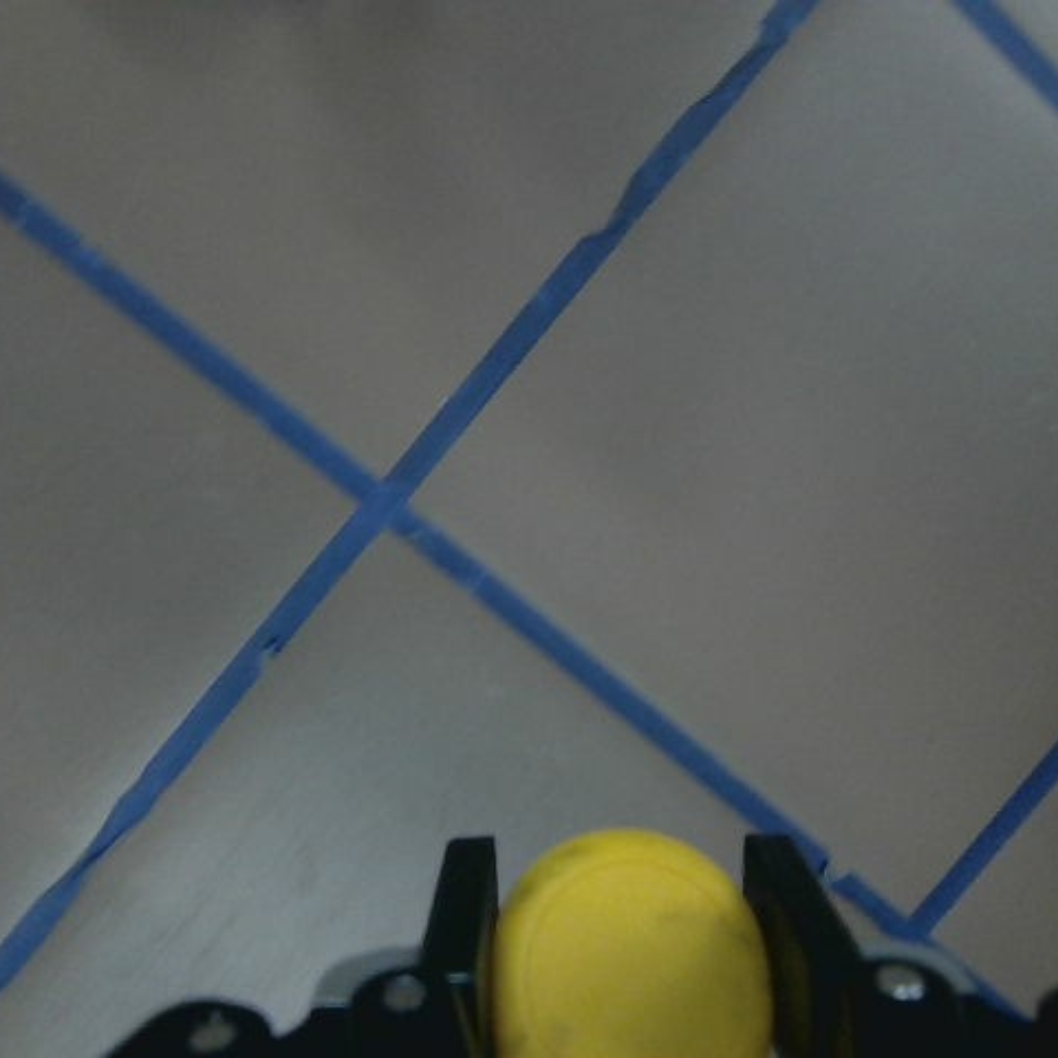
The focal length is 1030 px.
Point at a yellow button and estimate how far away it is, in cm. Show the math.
Location: (629, 946)
Edges: (494, 944), (761, 944)
Span in pixels = 761 − 494 = 267 px
Actual span ≈ 3.7 cm
Distance from the camera = focal length × actual span / span in pixels = 1030 × 3.7 / 267 = 14.3 cm
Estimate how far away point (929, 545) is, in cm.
34.7
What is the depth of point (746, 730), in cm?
34.8
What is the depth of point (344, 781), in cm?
33.6
